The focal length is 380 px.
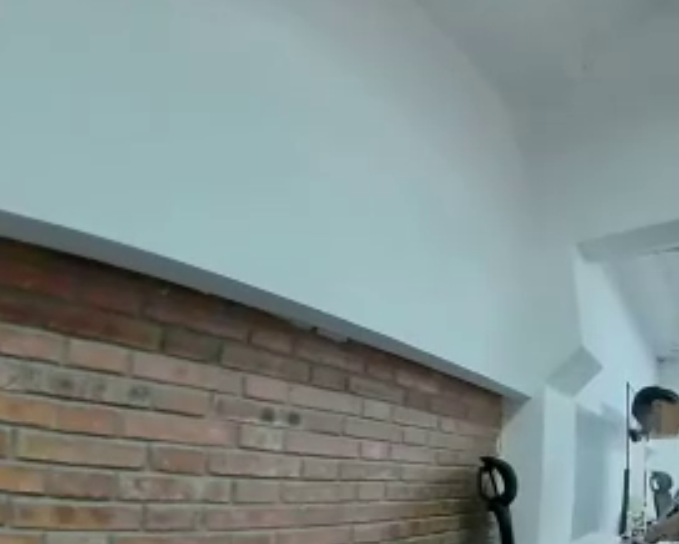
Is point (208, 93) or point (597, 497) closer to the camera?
point (208, 93)

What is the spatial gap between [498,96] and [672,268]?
2807 millimetres

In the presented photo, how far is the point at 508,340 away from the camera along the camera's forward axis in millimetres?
1339

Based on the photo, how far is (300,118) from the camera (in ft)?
3.14

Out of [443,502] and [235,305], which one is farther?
[443,502]

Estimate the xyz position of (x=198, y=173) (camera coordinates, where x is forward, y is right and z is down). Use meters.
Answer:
(0.724, -0.261, -0.196)

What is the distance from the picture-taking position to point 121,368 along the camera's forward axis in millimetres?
630

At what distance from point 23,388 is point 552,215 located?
205.7cm

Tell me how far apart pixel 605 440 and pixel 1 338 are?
9.419 ft

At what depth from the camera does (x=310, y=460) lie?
0.81 metres

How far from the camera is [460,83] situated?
176.8cm

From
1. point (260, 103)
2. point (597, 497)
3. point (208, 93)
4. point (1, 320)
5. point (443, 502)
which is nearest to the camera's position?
point (1, 320)

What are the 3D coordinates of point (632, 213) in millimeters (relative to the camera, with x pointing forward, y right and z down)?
(1502, 1267, -344)

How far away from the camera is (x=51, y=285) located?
1.977ft

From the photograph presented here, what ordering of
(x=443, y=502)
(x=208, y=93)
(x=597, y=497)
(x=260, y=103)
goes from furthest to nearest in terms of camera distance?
(x=597, y=497)
(x=443, y=502)
(x=260, y=103)
(x=208, y=93)

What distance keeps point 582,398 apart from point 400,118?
168.1 centimetres

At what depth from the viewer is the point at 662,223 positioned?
54.36 inches

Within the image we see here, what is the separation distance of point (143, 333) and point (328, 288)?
0.39 meters

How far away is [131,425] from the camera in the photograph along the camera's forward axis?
59.9cm

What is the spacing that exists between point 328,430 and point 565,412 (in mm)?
1161

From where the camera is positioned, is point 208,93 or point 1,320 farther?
point 208,93

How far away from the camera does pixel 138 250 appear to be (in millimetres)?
609

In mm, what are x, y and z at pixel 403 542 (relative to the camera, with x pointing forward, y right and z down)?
(894, 198, 774)
